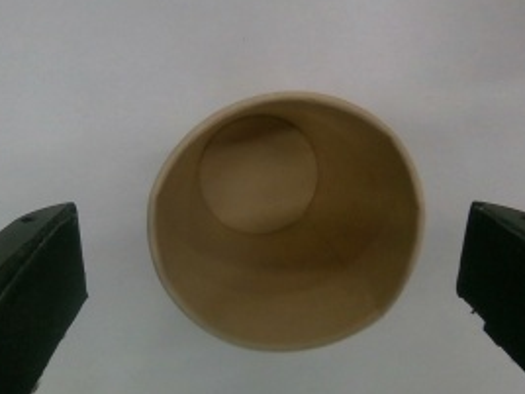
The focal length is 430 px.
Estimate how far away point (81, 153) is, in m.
0.18
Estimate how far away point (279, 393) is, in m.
0.22
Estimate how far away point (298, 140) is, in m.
0.18
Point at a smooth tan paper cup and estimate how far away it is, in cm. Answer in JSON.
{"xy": [285, 204], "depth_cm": 19.1}
